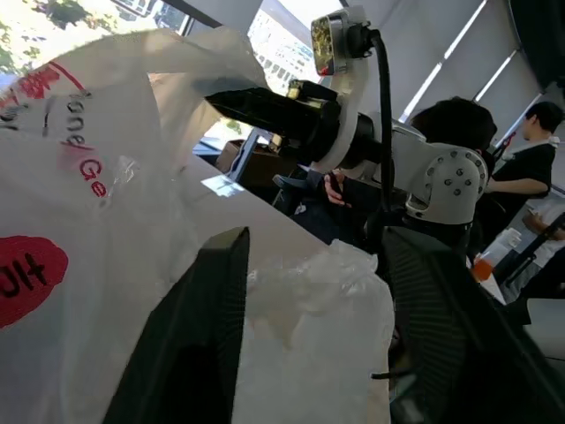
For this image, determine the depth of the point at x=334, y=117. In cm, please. 25.0
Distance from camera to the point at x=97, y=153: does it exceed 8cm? yep
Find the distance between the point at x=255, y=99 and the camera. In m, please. 0.241
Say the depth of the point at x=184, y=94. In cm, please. 22.9
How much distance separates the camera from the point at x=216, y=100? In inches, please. 9.4
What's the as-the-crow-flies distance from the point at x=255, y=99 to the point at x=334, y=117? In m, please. 0.058
